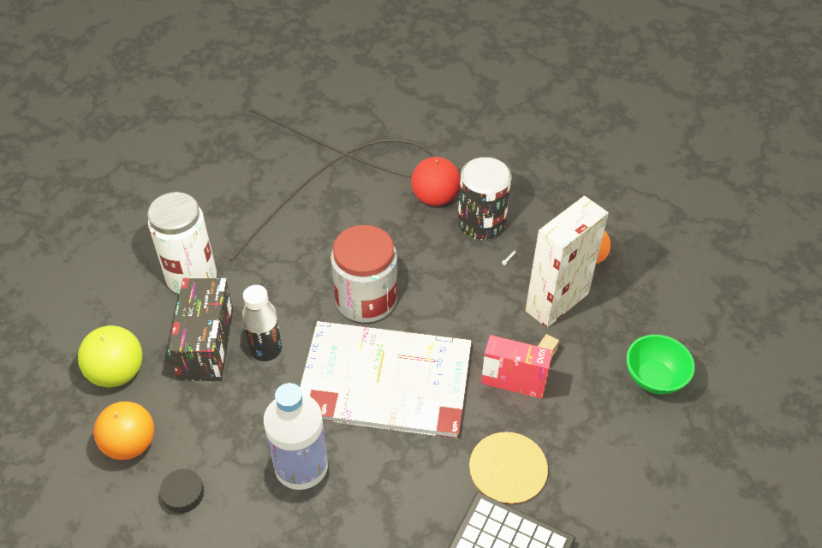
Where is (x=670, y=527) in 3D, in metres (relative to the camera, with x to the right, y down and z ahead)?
(0.315, 0.308, 1.146)

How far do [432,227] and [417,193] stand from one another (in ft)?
0.186

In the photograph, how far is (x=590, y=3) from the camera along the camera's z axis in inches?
71.40

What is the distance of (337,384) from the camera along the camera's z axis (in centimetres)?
125.6

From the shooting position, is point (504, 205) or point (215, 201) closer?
point (504, 205)

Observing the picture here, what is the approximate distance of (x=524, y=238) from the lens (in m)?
1.437

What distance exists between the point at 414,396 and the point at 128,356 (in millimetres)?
377

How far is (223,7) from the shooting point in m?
1.800

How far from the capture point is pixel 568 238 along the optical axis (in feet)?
3.951

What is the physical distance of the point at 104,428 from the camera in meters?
1.156

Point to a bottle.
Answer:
(261,327)

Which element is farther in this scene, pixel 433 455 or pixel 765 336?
pixel 765 336

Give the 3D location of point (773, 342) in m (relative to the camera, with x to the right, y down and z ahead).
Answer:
(0.508, 0.095, 1.318)

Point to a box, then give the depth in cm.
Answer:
(565,260), 122.6 cm

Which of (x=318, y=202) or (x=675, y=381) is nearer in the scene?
(x=675, y=381)

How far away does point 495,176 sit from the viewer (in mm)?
1365

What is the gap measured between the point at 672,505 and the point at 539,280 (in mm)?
336

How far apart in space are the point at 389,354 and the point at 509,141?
1.566ft

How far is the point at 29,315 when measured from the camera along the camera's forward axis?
4.397ft
